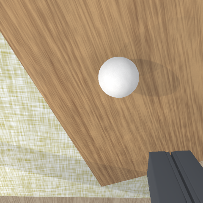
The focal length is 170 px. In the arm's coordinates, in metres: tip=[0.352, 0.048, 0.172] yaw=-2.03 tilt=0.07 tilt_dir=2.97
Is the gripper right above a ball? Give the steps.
Ball: at (118, 77)
Where the gripper would land: (121, 46)
Offset right in the image: about -0.010 m
Offset up in the image: about -0.028 m
Image right, in the arm's axes = (cos(yaw), sin(yaw)) = (cos(-2.03), sin(-2.03)) = (-0.443, -0.896)
Image up, in the arm's axes = (-sin(yaw), cos(yaw)) = (0.896, -0.443)
Move = offset right * image right + offset up * image up = -0.010 * (-0.443, -0.896) + (-0.028) * (0.896, -0.443) = (-0.021, 0.021) m
Target = tip + move = (0.352, 0.048) + (-0.021, 0.021) = (0.331, 0.069) m
Distance to move = sqrt((-0.021)^2 + 0.021^2) = 0.030 m
Lined up (within 0.02 m)? 0.030 >= 0.02, so no
